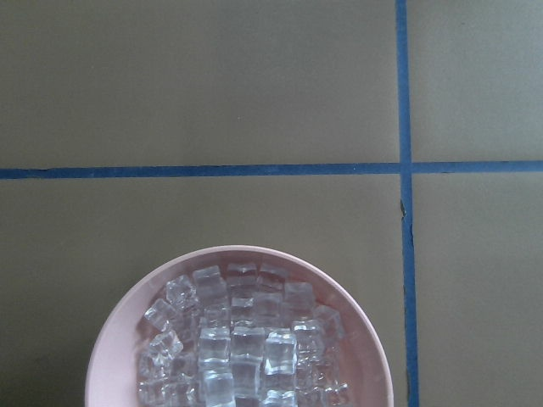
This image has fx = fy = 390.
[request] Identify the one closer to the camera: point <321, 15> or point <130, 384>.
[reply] Point <130, 384> is the nearer one.
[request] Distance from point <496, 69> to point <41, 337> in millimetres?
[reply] Straight line: 488 mm.
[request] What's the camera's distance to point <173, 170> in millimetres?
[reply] About 366 mm.
